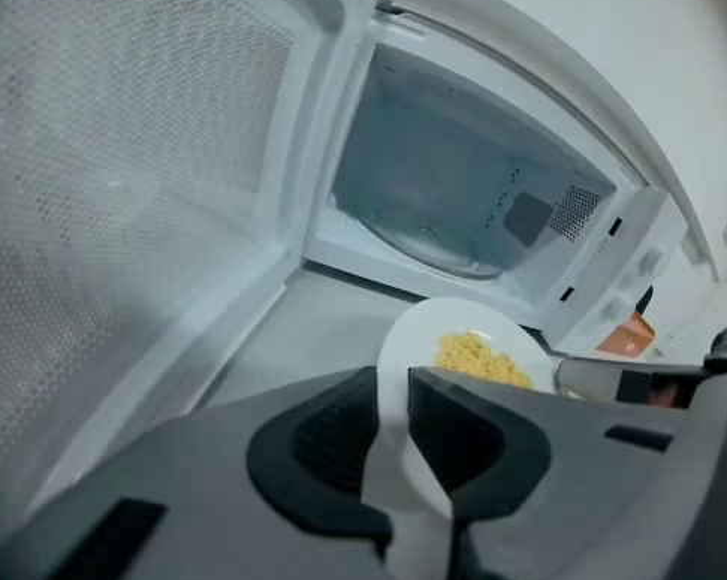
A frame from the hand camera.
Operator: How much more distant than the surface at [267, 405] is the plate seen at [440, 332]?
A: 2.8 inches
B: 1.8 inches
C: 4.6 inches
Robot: A: 2.8 inches
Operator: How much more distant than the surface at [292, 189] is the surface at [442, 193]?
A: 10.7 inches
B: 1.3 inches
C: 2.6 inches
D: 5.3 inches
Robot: A: 10.7 inches
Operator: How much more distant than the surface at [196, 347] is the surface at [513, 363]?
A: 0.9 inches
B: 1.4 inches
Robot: B: 1.4 inches
